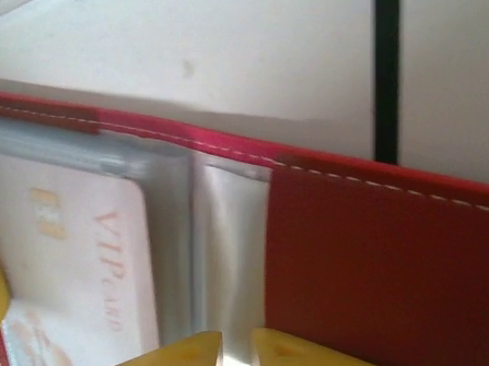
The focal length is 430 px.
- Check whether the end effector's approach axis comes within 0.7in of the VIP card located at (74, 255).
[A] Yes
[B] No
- [B] No
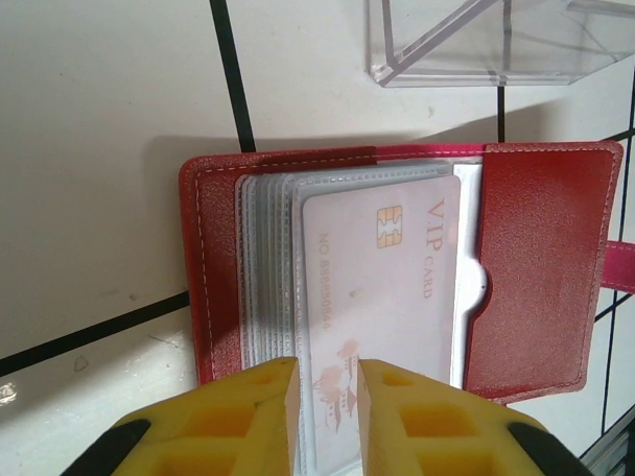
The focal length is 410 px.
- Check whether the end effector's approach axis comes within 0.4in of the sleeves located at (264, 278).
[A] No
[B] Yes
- [A] No
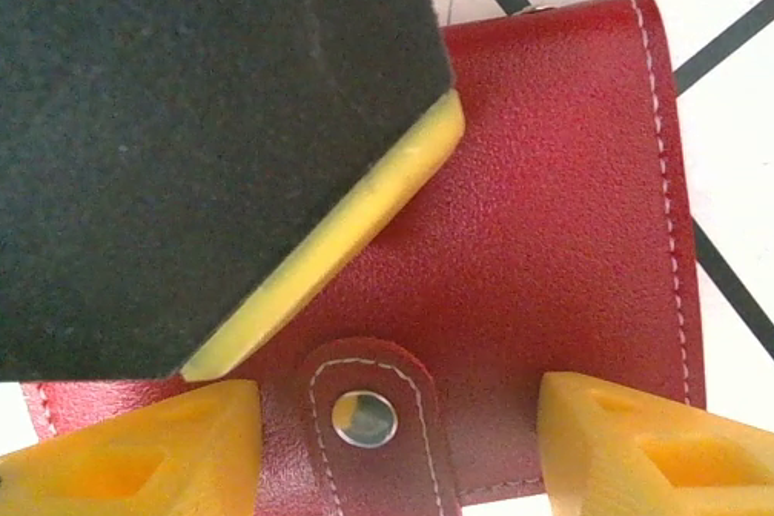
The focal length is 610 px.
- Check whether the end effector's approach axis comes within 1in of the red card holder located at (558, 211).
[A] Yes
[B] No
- [B] No
